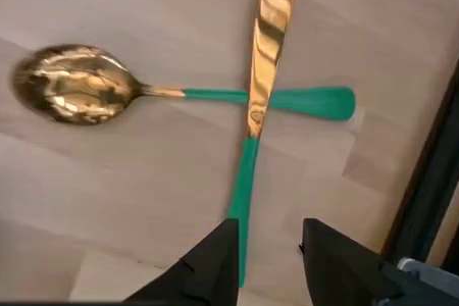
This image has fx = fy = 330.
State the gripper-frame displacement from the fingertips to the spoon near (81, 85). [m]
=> 0.100 meters left, 0.039 meters up, 0.092 meters forward
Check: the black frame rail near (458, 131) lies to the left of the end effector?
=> Nope
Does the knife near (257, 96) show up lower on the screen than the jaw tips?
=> Nope
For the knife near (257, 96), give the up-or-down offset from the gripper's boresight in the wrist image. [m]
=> 0.029 meters up
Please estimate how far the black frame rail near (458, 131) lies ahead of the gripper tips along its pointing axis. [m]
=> 0.130 meters
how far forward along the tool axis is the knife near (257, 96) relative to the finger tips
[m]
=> 0.116 meters
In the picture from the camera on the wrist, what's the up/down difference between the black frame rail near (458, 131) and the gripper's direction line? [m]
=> 0.004 meters up
